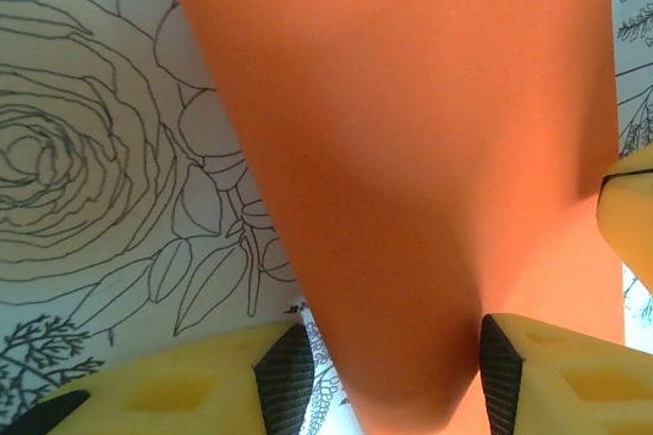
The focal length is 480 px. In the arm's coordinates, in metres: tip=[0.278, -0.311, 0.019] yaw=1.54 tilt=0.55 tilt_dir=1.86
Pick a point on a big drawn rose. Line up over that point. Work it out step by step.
Big drawn rose: pixel (88, 157)
Spot straight below the gripper: (380, 326)
Gap right in the picture ≈ -0.044 m
Gap up in the picture ≈ 0.043 m
Picture right, in the arm's axes = (cos(yaw), sin(yaw)) = (cos(1.54), sin(1.54)) = (0.031, 1.000)
Picture up, in the arm's axes = (-sin(yaw), cos(yaw)) = (-1.000, 0.031)
Move = gap right × picture right + gap up × picture up = -0.044 × (0.031, 1.000) + 0.043 × (-1.000, 0.031) = (-0.044, -0.043) m
Target = tip + move = (0.278, -0.311) + (-0.044, -0.043) = (0.234, -0.354) m
Distance to move = √((-0.044)² + (-0.043)²) = 0.062 m
Lined up before the move (within 0.02 m)? 0.062 ≥ 0.02, so no
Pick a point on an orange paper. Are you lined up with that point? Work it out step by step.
Orange paper: pixel (401, 25)
Spot straight below the gripper: (380, 326)
Gap right in the picture ≈ 0.004 m
Gap up in the picture ≈ 0.059 m
Picture right, in the arm's axes = (cos(yaw), sin(yaw)) = (cos(1.54), sin(1.54)) = (0.031, 1.000)
Picture up, in the arm's axes = (-sin(yaw), cos(yaw)) = (-1.000, 0.031)
Move = gap right × picture right + gap up × picture up = 0.004 × (0.031, 1.000) + 0.059 × (-1.000, 0.031) = (-0.059, 0.006) m
Target = tip + move = (0.278, -0.311) + (-0.059, 0.006) = (0.219, -0.305) m
Distance to move = √((-0.059)² + 0.006²) = 0.059 m
Lined up (within 0.02 m)? 0.059 ≥ 0.02, so no
